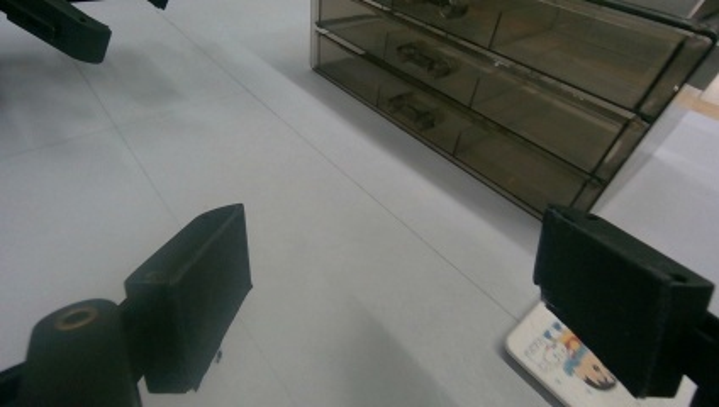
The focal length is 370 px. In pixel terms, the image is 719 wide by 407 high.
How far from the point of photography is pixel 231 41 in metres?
0.335

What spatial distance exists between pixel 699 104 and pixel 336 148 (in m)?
0.378

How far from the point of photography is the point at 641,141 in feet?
0.496

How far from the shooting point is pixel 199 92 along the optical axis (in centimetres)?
26.9

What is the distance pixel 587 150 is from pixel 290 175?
0.496 feet

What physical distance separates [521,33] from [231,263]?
16.5 centimetres

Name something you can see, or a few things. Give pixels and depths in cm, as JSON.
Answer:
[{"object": "card", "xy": [553, 356], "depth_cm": 14.0}]

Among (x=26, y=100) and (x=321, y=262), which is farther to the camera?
(x=26, y=100)

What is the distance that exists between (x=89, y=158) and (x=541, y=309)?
0.248m

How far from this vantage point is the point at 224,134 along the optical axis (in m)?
0.236

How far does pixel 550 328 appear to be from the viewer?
0.488ft

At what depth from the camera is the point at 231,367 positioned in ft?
0.444

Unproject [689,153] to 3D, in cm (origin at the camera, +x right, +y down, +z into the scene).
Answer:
(23.8, -3.5, 26.3)

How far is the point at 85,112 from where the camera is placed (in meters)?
0.240

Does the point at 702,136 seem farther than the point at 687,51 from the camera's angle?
Yes

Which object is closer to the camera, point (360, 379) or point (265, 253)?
point (360, 379)

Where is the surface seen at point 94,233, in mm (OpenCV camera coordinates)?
(-125, 14, 173)

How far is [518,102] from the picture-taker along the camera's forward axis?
0.607ft
